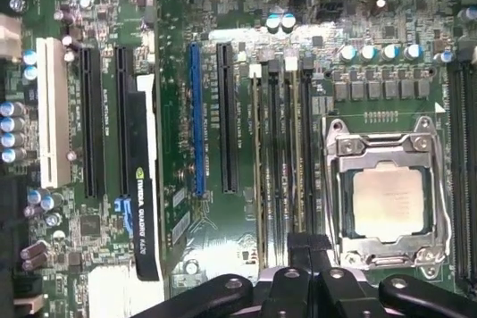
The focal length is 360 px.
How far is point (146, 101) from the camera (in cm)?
14.9
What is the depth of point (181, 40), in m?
0.185
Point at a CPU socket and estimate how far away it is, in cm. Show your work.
Position in the image: (388, 220)
Edges: (385, 133), (389, 266)
Size in pixels = sqrt((389 - 385)^2 + (266 - 133)^2) = 133 px
Physical size ≈ 8.2 cm
Depth = focal length * physical size / size in pixels = 360 * 8.2 / 133 = 22.2 cm
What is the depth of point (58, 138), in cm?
20.4
